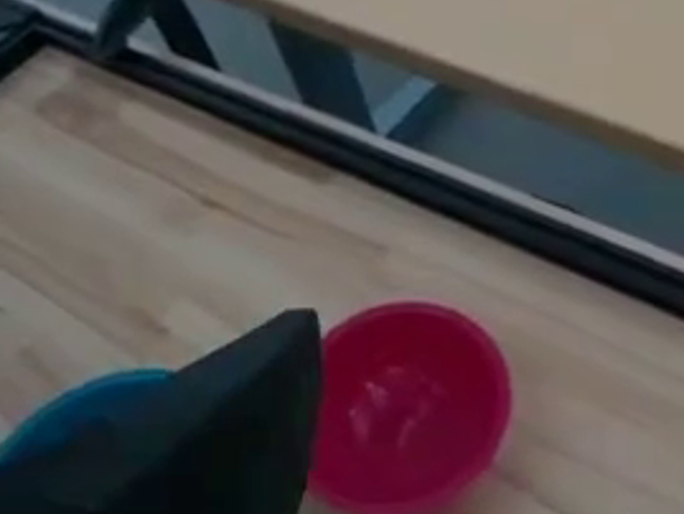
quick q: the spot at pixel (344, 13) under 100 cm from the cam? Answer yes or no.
Yes
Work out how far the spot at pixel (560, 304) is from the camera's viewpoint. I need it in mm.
482 mm
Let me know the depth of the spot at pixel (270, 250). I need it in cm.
57.3 cm
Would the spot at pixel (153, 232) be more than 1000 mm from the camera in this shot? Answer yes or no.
No
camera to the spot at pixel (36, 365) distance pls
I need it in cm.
57.1 cm
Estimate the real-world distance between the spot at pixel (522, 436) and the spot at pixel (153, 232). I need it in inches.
12.0 in
